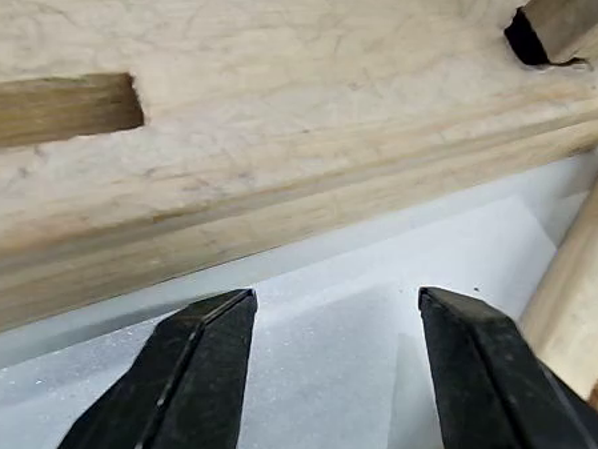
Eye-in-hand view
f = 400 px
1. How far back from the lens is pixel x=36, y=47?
8.8 cm
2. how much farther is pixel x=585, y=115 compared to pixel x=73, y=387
3.5 cm
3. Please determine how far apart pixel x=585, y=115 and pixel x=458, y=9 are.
5.1 cm
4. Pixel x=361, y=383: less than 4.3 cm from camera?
nope
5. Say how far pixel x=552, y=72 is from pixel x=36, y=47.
13.2 cm
